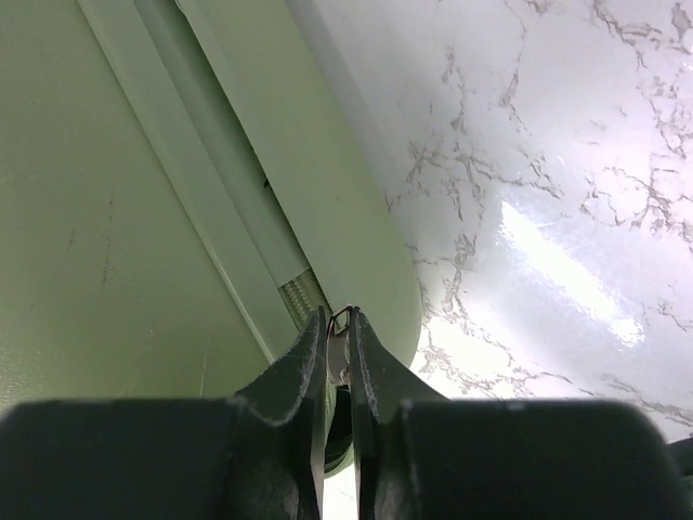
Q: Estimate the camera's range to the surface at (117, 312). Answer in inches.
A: 5.8 in or so.
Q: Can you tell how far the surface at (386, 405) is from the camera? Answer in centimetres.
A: The surface at (386, 405) sits about 7.2 cm away.
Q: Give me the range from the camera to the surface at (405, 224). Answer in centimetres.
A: Somewhere near 27.0 cm.
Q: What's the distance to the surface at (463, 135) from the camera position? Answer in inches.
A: 8.9 in.
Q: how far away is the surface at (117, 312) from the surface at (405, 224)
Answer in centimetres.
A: Around 17.6 cm, point to point.
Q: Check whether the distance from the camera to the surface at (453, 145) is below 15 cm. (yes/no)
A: no
